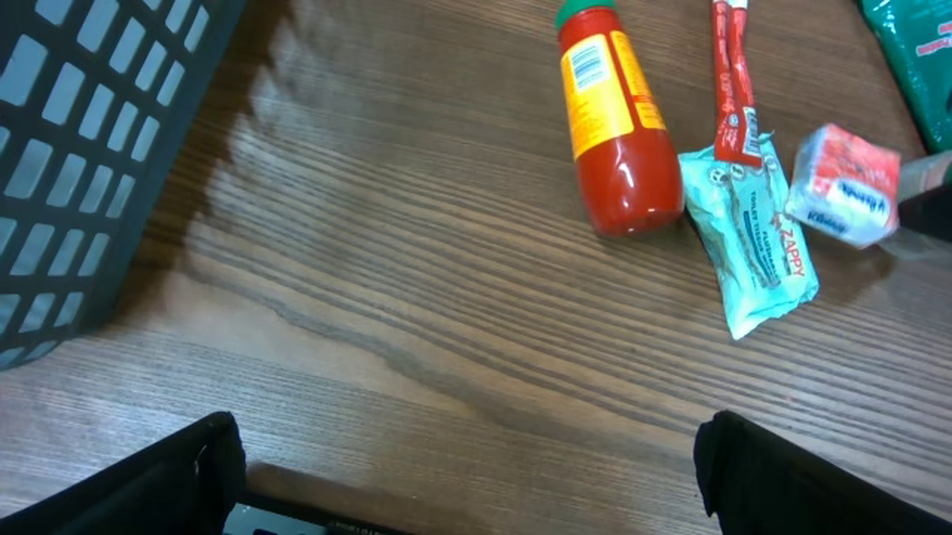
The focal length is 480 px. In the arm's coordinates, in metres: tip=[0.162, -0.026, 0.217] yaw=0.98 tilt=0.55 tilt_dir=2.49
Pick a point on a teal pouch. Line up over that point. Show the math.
Teal pouch: at (735, 193)
Where the gripper would land: (461, 349)
Error right in the picture ≈ 0.176 m
Error up in the picture ≈ 0.104 m
Picture right, in the arm's axes = (cos(yaw), sin(yaw)) = (cos(0.98), sin(0.98)) = (0.557, 0.830)
Picture up, in the arm's axes = (-sin(yaw), cos(yaw)) = (-0.830, 0.557)
Move = error right × picture right + error up × picture up = 0.176 × (0.557, 0.830) + 0.104 × (-0.830, 0.557) = (0.012, 0.204) m
Target = tip + move = (0.162, -0.026) + (0.012, 0.204) = (0.174, 0.178) m
Length of the move = √(0.012² + 0.204²) = 0.204 m
Lined up before moving (within 0.02 m)? 0.204 ≥ 0.02, so no
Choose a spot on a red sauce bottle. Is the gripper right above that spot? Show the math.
Red sauce bottle: at (622, 147)
Where the gripper would land: (461, 349)
Error right in the picture ≈ 0.093 m
Error up in the picture ≈ 0.124 m
Picture right, in the arm's axes = (cos(yaw), sin(yaw)) = (cos(0.98), sin(0.98)) = (0.557, 0.830)
Picture up, in the arm's axes = (-sin(yaw), cos(yaw)) = (-0.830, 0.557)
Move = error right × picture right + error up × picture up = 0.093 × (0.557, 0.830) + 0.124 × (-0.830, 0.557) = (-0.051, 0.146) m
Target = tip + move = (0.162, -0.026) + (-0.051, 0.146) = (0.111, 0.120) m
Length of the move = √((-0.051)² + 0.146²) = 0.155 m
Lined up (within 0.02 m)? 0.155 ≥ 0.02, so no
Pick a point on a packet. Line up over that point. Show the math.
Packet: at (841, 201)
Where the gripper would land: (461, 349)
Error right in the picture ≈ 0.235 m
Error up in the picture ≈ 0.097 m
Picture right, in the arm's axes = (cos(yaw), sin(yaw)) = (cos(0.98), sin(0.98)) = (0.557, 0.830)
Picture up, in the arm's axes = (-sin(yaw), cos(yaw)) = (-0.830, 0.557)
Move = error right × picture right + error up × picture up = 0.235 × (0.557, 0.830) + 0.097 × (-0.830, 0.557) = (0.050, 0.249) m
Target = tip + move = (0.162, -0.026) + (0.050, 0.249) = (0.212, 0.223) m
Length of the move = √(0.050² + 0.249²) = 0.254 m
Lined up before moving (within 0.02 m)? 0.254 ≥ 0.02, so no
